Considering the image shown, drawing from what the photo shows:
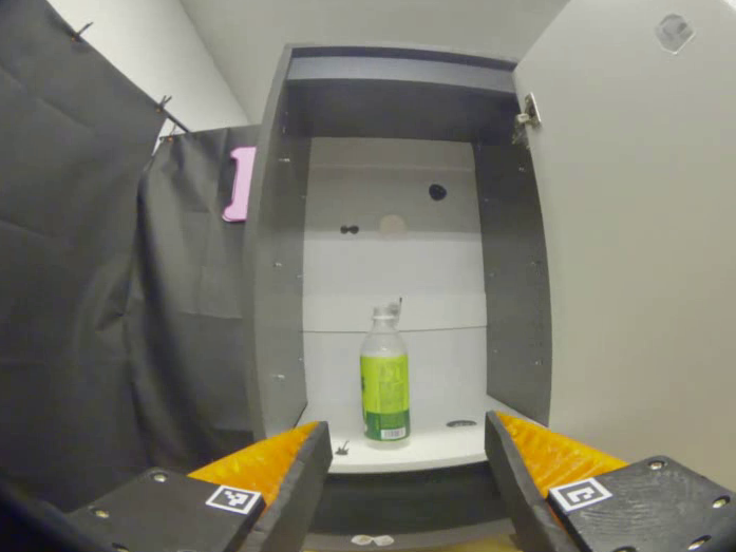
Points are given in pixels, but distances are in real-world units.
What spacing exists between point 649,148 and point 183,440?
1329mm

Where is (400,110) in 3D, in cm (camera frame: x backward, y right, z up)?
(-55.1, 5.6, 34.6)

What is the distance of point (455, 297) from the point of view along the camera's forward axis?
2.208 ft

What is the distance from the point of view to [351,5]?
4.986 ft

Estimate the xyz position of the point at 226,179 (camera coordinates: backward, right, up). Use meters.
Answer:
(-1.167, -0.552, 0.401)

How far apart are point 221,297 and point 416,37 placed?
7.490ft

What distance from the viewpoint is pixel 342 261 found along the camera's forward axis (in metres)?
0.677

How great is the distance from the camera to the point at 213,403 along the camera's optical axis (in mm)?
903

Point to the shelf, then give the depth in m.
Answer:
[410,450], 0.411 m

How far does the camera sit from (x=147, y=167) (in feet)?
3.668

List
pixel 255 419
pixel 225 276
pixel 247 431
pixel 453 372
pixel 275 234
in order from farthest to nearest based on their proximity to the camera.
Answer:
pixel 225 276 → pixel 247 431 → pixel 453 372 → pixel 275 234 → pixel 255 419

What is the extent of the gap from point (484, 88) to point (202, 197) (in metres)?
1.069

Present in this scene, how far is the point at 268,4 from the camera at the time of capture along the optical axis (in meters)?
1.459

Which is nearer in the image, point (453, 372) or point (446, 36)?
point (453, 372)

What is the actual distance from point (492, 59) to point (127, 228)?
49.90 inches

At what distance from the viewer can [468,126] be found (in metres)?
0.611

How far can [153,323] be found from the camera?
37.50 inches

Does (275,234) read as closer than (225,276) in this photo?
Yes
